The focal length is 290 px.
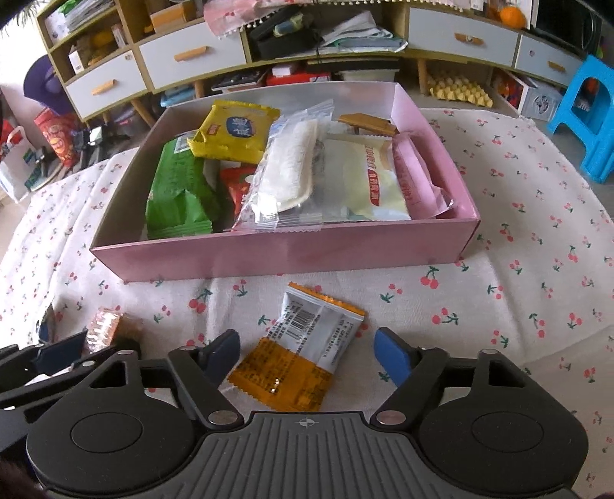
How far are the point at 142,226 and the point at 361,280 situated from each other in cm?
18.0

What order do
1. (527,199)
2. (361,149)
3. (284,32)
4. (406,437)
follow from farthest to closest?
(284,32)
(527,199)
(361,149)
(406,437)

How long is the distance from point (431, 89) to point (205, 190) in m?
1.10

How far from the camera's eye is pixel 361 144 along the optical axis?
0.18 meters

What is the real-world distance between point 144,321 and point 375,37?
997 mm

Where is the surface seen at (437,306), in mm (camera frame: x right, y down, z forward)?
(80, 26, 164)

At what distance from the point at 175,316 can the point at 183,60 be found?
0.98 meters

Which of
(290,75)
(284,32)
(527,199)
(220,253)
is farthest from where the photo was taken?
(290,75)

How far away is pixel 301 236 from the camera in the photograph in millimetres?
150

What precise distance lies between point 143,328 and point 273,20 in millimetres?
921

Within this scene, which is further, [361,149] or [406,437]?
[361,149]

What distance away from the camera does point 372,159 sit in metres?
0.18

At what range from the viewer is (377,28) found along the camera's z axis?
728 mm

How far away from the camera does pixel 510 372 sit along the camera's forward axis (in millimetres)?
67

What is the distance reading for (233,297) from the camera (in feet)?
0.58

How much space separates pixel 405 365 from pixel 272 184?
11.5cm

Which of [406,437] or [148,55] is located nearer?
[406,437]

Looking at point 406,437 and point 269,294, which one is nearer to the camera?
point 406,437

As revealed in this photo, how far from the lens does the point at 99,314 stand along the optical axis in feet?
0.51

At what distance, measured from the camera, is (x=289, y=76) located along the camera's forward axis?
0.83 m

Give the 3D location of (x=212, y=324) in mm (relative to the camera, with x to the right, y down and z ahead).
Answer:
(-59, 37, 168)

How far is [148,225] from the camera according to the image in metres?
0.18

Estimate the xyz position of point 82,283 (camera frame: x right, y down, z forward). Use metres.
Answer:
(-0.200, 0.017, 0.197)
